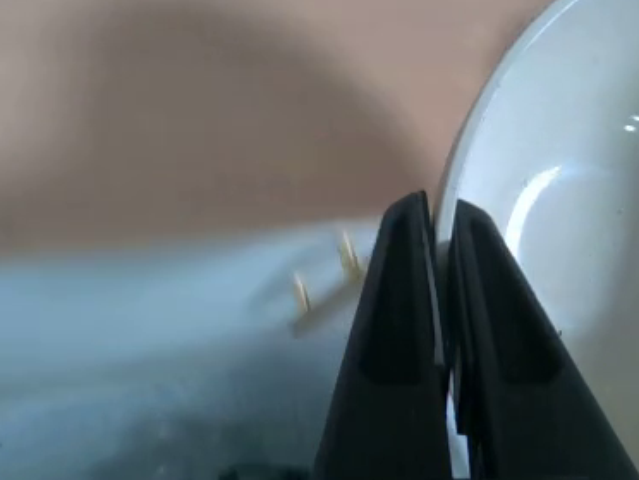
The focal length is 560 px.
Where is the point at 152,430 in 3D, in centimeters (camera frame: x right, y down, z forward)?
(-24.6, 28.4, 87.3)

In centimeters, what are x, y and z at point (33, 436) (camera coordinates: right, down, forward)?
(-38.7, 26.8, 82.0)

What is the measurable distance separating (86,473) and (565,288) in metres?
0.84

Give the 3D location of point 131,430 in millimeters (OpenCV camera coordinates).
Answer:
(-272, 280, 863)

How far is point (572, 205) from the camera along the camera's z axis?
0.16 metres

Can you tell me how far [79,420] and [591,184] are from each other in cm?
85.0

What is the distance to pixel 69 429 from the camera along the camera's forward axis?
0.84m

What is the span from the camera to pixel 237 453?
2.975 ft

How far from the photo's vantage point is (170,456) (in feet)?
2.86

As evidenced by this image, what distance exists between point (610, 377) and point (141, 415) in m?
0.83

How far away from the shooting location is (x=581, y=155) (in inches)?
6.06

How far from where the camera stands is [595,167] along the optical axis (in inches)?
6.16

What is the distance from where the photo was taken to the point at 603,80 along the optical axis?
0.460 ft

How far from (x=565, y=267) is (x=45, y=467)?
847 mm

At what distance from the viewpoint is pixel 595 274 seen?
0.16 metres

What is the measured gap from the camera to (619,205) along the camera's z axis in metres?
0.16
